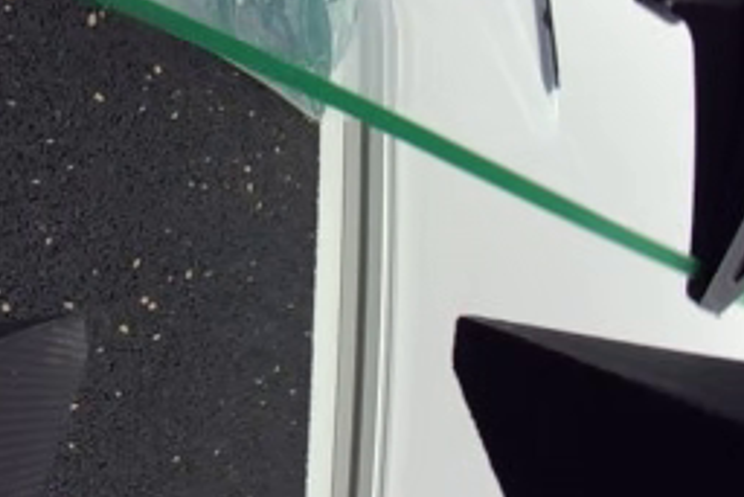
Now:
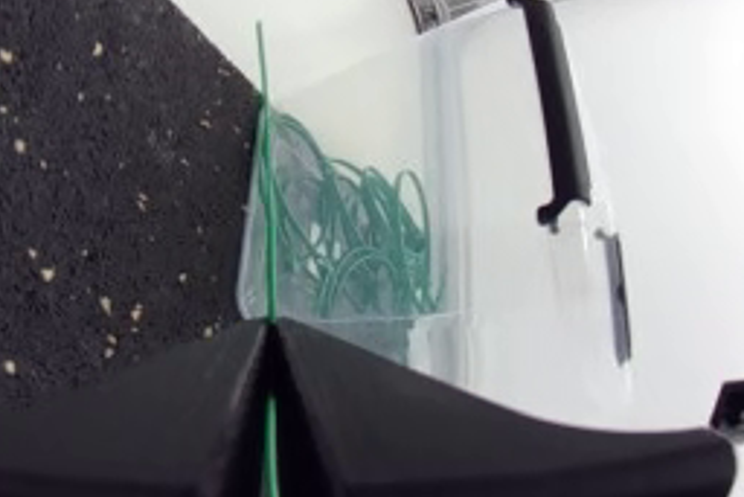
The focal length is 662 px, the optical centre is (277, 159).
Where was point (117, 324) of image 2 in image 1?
out of view
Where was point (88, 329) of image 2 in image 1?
out of view
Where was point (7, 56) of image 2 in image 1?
out of view
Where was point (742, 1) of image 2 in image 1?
out of view
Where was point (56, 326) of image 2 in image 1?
out of view
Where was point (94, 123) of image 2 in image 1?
out of view
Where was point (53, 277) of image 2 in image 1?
out of view
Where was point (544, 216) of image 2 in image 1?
out of view
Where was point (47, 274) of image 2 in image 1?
out of view
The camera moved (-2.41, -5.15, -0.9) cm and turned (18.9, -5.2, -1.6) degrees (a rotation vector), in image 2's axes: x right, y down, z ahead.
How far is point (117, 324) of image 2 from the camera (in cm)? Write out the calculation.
Same point in image 1: out of view, so can't triangulate
Depth by eye ≈ 26.2 cm
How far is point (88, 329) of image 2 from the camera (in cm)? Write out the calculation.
Same point in image 1: out of view, so can't triangulate
Depth by eye ≈ 24.8 cm
